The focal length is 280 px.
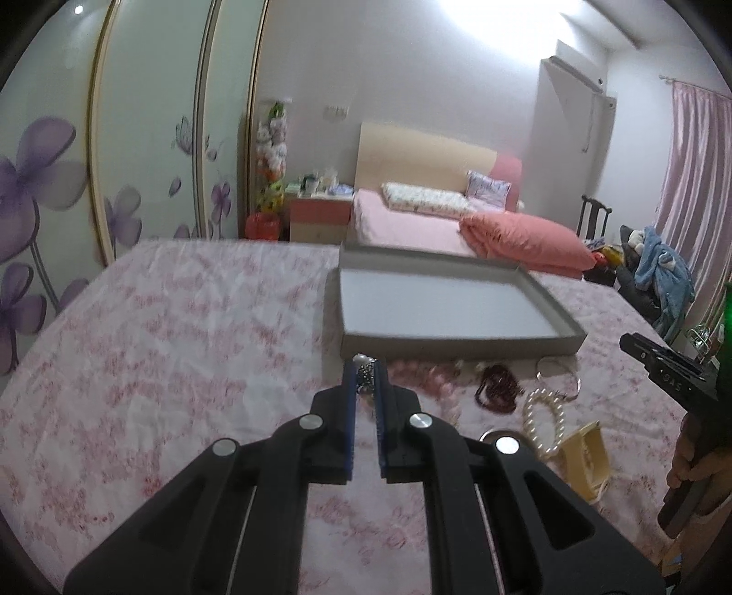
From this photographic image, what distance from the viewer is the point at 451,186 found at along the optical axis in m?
2.122

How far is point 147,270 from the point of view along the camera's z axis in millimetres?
341

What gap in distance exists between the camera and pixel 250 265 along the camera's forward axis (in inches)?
15.38

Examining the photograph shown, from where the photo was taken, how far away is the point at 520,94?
1736 mm

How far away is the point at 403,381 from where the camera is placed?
9.84 inches

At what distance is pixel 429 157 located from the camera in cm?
199.5

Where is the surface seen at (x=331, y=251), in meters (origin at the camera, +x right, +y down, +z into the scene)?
(-0.057, -0.078, 0.460)

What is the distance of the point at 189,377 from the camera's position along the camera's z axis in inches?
8.24

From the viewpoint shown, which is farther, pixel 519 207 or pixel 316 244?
pixel 519 207

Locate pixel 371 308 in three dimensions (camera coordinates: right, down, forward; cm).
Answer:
(0.8, 1.1, 33.9)

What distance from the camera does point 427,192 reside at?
1.976 m

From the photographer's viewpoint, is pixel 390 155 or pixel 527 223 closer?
pixel 527 223

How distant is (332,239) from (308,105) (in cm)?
110.2

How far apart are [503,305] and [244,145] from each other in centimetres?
212.2

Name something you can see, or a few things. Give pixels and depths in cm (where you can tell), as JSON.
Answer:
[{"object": "dark red bead strand", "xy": [496, 389]}, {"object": "floral cloth", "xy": [182, 320], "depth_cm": 26.8}, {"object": "white pearl bracelet", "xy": [544, 420]}, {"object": "tray", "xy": [457, 341], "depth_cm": 25.8}]

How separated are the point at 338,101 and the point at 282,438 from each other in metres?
2.303

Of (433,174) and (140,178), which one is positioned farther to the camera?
(433,174)

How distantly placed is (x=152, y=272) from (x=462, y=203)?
198.6cm
